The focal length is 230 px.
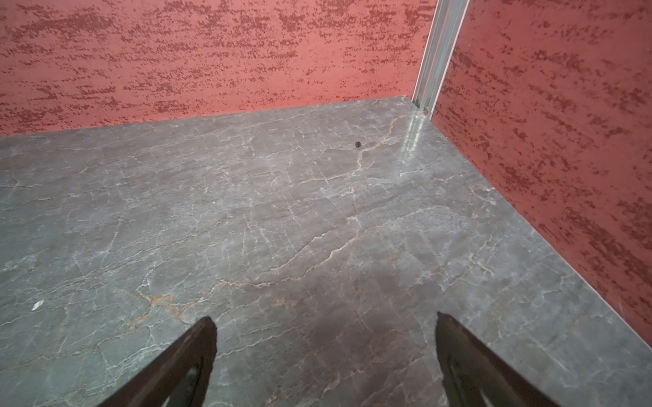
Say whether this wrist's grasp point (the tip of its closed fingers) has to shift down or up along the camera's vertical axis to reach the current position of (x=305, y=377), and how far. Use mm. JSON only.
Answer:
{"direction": "down", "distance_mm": 61}

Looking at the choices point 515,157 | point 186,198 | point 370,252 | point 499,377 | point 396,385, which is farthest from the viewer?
point 515,157

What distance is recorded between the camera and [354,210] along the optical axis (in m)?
0.25

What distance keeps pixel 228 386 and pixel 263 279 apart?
70 mm

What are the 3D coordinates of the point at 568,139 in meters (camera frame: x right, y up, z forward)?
(0.261, 0.059, 0.242)

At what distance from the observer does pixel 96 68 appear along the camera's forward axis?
0.34m

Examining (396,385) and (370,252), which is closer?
(396,385)

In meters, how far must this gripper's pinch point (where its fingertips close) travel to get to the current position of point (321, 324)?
0.09

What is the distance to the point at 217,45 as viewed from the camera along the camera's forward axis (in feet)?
1.13

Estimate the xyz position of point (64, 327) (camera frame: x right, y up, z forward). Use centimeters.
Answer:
(-20.0, -9.3, 17.7)

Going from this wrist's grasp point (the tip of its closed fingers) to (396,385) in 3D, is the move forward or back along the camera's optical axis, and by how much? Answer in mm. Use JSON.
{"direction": "forward", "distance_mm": 55}

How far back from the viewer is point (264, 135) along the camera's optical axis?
0.35 m

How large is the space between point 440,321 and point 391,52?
1.392 feet

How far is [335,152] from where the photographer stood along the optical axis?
320 millimetres

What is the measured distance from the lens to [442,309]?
18.0 cm

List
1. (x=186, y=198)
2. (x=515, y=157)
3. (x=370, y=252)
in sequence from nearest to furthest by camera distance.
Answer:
(x=370, y=252), (x=186, y=198), (x=515, y=157)

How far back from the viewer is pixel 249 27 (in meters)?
0.34

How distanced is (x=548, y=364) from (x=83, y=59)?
59.9 centimetres

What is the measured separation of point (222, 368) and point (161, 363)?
0.11 meters

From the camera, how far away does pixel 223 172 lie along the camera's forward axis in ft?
0.97

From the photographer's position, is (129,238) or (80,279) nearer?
(80,279)

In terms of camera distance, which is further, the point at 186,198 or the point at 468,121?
the point at 468,121

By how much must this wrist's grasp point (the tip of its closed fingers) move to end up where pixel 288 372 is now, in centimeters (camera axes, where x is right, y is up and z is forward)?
(-2.3, -6.0, 6.1)

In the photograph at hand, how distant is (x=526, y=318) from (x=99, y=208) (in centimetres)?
42.6

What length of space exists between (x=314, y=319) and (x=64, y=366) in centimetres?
17.7

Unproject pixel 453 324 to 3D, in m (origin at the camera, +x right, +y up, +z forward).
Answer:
(0.049, -0.043, 0.085)

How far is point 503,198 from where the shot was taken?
0.26 meters
